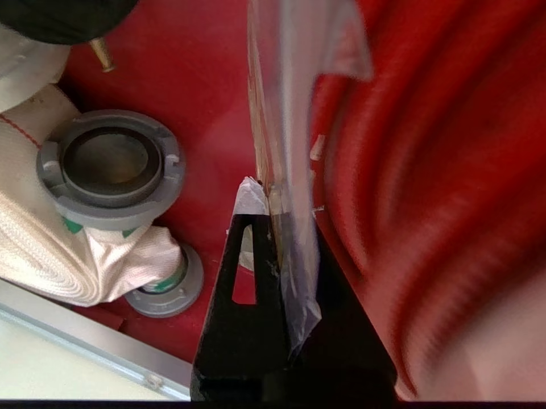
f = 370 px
| the spot at (223, 51) distance from lens | 238 mm |
| the spot at (193, 307) depth value | 476 mm |
| camera proximity the spot at (159, 81) vs the spot at (149, 355) | The spot at (159, 81) |
| d(the spot at (140, 301), the spot at (95, 128)) | 246 mm |
| camera distance difference the spot at (140, 301) vs the spot at (60, 385) | 78 mm |
| the spot at (95, 128) camera depth | 270 mm |
| the spot at (149, 355)–the spot at (223, 51) distance | 308 mm |
| dist the spot at (159, 81) to the spot at (193, 307) | 308 mm |
